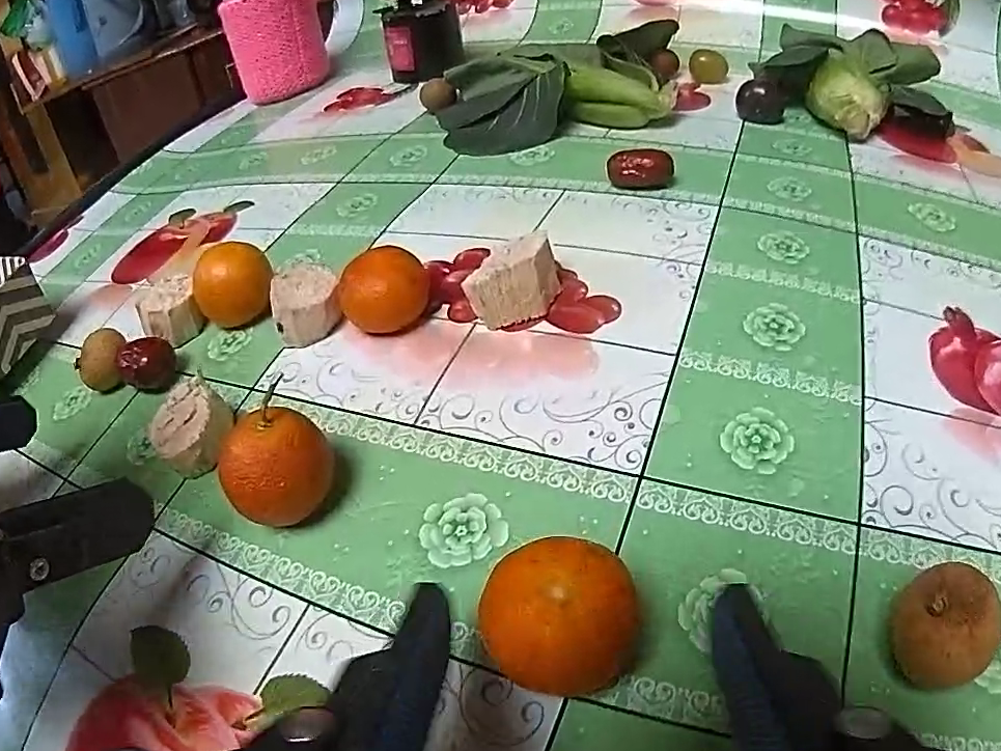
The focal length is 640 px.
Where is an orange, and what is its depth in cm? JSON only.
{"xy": [556, 608], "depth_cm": 11.6}
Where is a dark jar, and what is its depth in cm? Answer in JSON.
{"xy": [418, 32], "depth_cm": 37.8}
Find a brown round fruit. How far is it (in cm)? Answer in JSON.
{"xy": [948, 612], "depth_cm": 10.9}
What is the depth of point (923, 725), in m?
0.115
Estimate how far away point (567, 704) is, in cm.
12.8
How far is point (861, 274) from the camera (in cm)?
21.8
